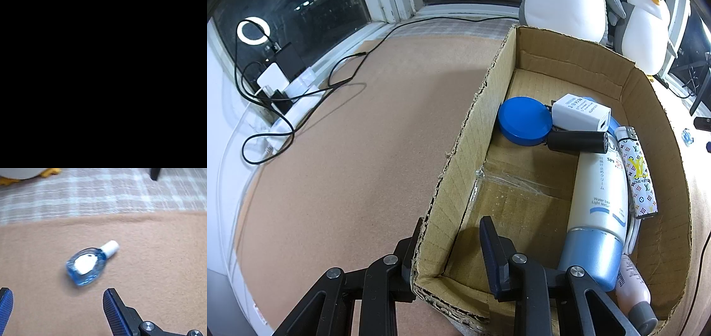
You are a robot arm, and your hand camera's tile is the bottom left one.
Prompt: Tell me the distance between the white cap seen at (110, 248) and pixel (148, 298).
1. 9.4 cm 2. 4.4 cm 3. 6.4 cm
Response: 3. 6.4 cm

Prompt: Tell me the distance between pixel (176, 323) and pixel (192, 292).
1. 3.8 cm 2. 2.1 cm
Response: 1. 3.8 cm

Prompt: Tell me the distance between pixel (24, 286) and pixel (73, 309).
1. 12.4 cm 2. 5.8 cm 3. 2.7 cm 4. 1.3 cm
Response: 2. 5.8 cm

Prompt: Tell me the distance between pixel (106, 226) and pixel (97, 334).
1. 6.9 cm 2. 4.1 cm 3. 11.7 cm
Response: 3. 11.7 cm

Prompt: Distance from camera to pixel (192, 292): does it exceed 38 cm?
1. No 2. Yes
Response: 1. No

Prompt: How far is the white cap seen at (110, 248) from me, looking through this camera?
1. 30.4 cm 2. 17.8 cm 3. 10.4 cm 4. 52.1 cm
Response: 2. 17.8 cm

